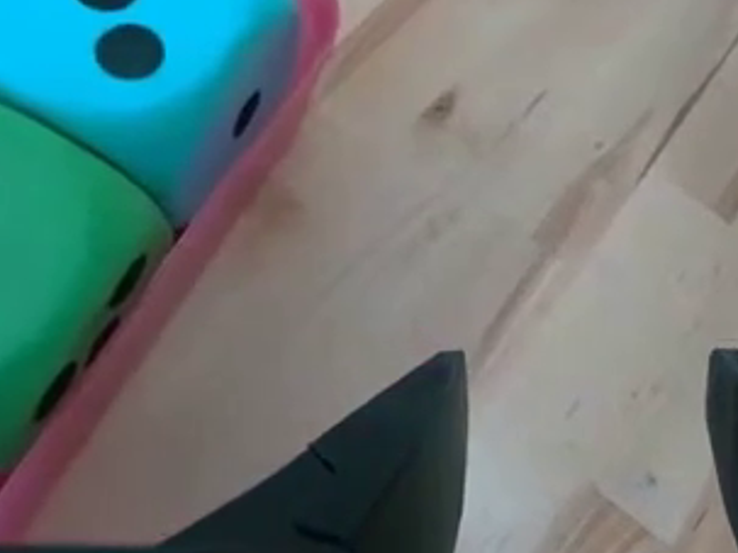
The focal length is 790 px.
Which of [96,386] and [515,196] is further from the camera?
[515,196]

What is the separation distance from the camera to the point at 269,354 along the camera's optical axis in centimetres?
28.6

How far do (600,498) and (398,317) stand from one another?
0.327ft

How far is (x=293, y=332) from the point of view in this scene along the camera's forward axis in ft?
0.947

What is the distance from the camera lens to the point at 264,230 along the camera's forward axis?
0.977ft

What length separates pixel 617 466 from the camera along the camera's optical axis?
0.940 feet

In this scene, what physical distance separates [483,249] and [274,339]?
3.33 inches

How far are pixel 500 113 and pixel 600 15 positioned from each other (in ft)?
0.240

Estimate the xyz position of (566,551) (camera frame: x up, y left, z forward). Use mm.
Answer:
(-98, -70, 277)

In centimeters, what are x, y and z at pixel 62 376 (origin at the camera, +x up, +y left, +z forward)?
(-2.4, 7.3, 21.2)

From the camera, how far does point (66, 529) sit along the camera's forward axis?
266mm

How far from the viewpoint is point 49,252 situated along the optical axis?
205 millimetres

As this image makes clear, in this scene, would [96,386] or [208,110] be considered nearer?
[208,110]

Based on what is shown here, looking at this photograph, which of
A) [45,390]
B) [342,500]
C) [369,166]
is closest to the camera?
[342,500]

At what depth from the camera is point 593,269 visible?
12.09 inches

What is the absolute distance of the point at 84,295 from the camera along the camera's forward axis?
20.8 centimetres

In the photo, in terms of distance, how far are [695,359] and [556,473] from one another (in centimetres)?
7.5

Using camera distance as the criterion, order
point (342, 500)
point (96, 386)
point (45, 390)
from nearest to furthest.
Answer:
1. point (342, 500)
2. point (45, 390)
3. point (96, 386)

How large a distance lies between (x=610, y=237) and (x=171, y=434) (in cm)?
17.8

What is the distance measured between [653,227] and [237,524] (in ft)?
0.930

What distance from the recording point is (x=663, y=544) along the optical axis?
280 mm

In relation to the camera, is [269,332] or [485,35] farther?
[485,35]

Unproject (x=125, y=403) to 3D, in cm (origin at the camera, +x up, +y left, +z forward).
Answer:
(-4.1, 7.7, 27.7)
